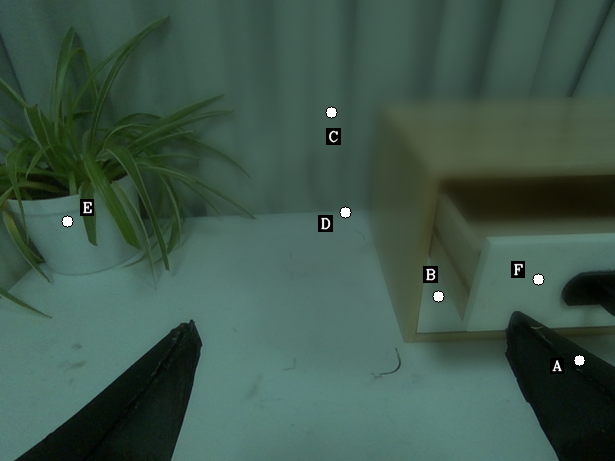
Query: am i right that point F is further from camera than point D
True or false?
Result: False.
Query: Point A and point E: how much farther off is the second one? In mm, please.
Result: 407 millimeters.
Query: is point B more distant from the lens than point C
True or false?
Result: False.
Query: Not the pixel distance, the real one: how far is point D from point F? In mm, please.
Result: 450 millimeters.
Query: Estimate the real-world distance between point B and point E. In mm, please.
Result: 457 millimeters.
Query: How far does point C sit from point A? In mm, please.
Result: 565 millimeters.
